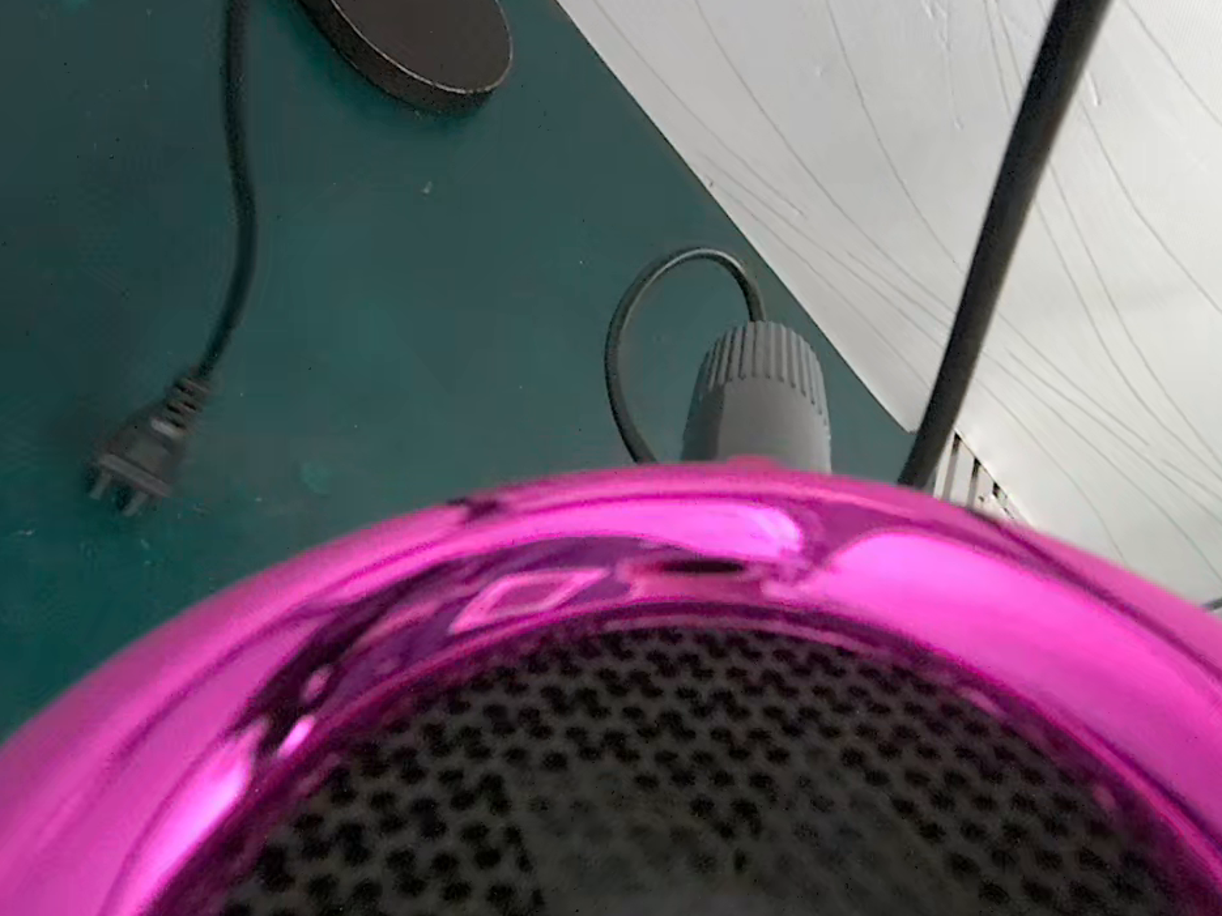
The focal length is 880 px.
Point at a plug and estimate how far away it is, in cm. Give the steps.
Location: (135, 467)
Edge pixels: (119, 509), (166, 391)
Span in the image = √((166 - 119)² + (509 - 391)²) = 127 px
Real span ≈ 4.5 cm
Distance from the camera = focal length · real span / span in the image = 880 · 4.5 / 127 = 31.2 cm
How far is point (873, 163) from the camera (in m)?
0.659
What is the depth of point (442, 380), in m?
0.423
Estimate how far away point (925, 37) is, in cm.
59.8
